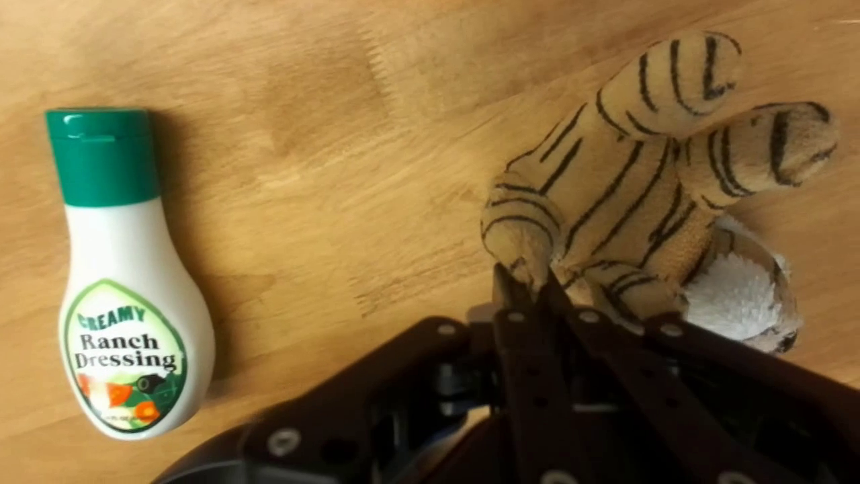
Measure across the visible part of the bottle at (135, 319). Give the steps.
Real span: about 14.7 cm
Edges: (123, 108), (142, 438)
Span in pixels = sqrt((142 - 123)^2 + (438 - 108)^2) = 331 px
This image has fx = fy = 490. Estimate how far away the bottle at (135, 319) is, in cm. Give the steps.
Depth = focal length * real span / span in pixels = 490 * 14.7 / 331 = 21.8 cm
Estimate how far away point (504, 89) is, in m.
0.209
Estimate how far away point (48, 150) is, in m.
0.232
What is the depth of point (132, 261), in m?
0.210
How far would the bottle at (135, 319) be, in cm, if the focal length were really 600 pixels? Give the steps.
Depth = focal length * real span / span in pixels = 600 * 14.7 / 331 = 26.6 cm
